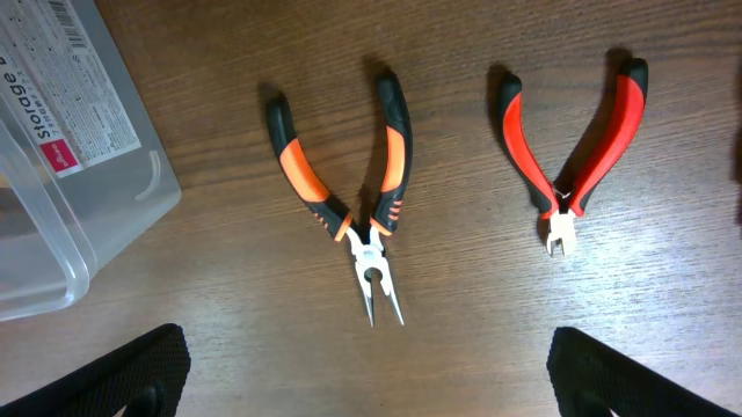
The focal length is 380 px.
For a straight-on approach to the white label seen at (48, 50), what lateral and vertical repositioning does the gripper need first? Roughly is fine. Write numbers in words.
Fourteen centimetres to the left; seven centimetres up
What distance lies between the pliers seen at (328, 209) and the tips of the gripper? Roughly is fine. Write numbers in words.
Thirteen centimetres
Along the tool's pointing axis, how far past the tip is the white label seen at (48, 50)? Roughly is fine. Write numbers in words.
Eleven centimetres
